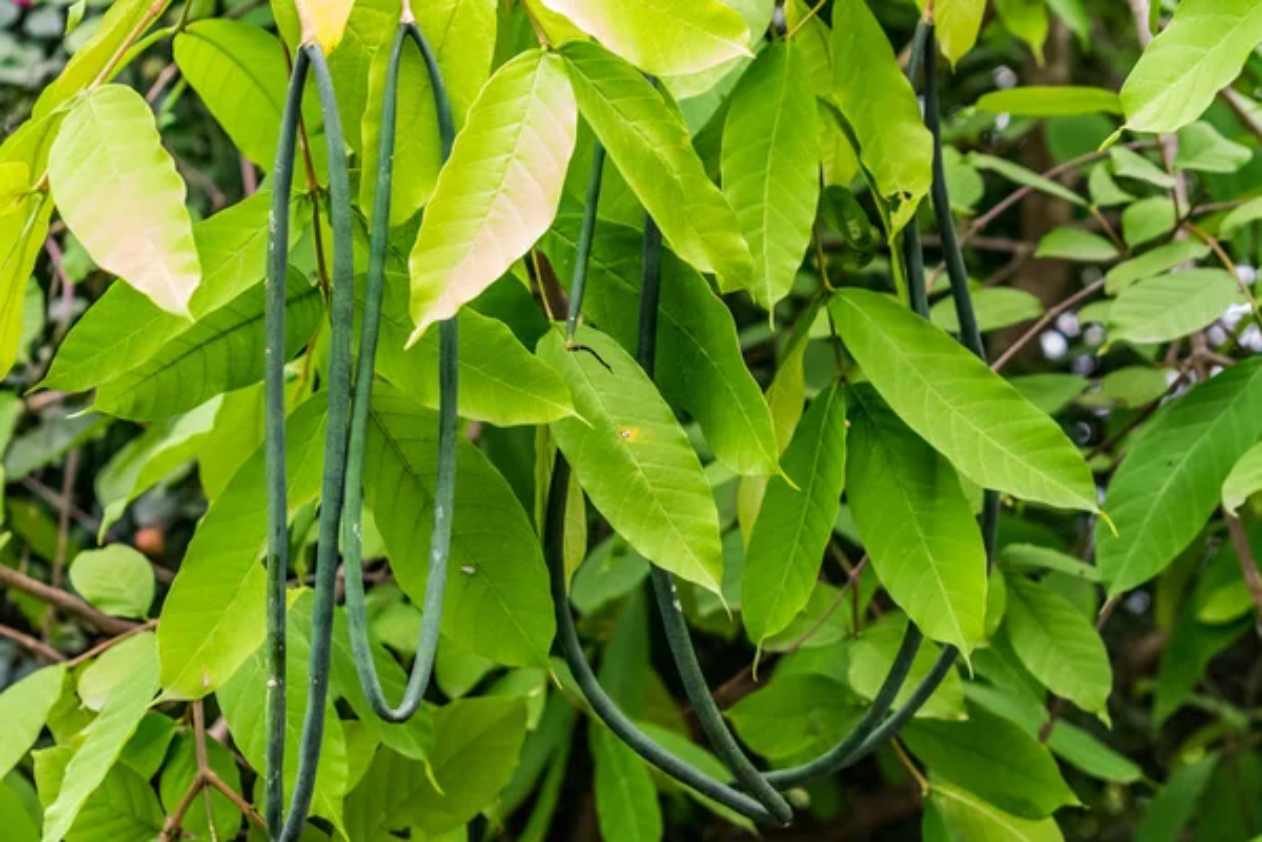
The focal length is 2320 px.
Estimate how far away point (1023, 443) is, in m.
1.123
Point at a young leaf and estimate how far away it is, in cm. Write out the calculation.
Location: (495, 186)
Opposite edges: (415, 342), (556, 57)
Apparent span = sqrt((556 - 415)^2 + (342 - 57)^2) = 318 px
Physical span ≈ 12.7 cm
Distance = focal length * physical span / apparent span = 2320 * 12.7 / 318 = 92.7 cm
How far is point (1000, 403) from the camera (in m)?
1.131
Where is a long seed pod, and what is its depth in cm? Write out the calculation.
Location: (276, 443)
Opposite edges: (270, 822), (301, 51)
Apparent span = sqrt((301 - 270)^2 + (822 - 51)^2) = 772 px
Physical span ≈ 31.4 cm
Distance = focal length * physical span / apparent span = 2320 * 31.4 / 772 = 94.4 cm
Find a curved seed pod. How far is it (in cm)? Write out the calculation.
Location: (362, 419)
Opposite edges: (394, 716), (406, 22)
Apparent span = sqrt((406 - 394)^2 + (716 - 22)^2) = 694 px
Physical span ≈ 28.5 cm
Distance = focal length * physical span / apparent span = 2320 * 28.5 / 694 = 95.3 cm
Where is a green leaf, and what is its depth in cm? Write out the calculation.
Location: (232, 567)
Opposite edges: (171, 697), (316, 396)
Apparent span = sqrt((316 - 171)^2 + (697 - 396)^2) = 334 px
Physical span ≈ 15.9 cm
Distance = focal length * physical span / apparent span = 2320 * 15.9 / 334 = 110.4 cm
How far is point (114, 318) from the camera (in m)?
1.088
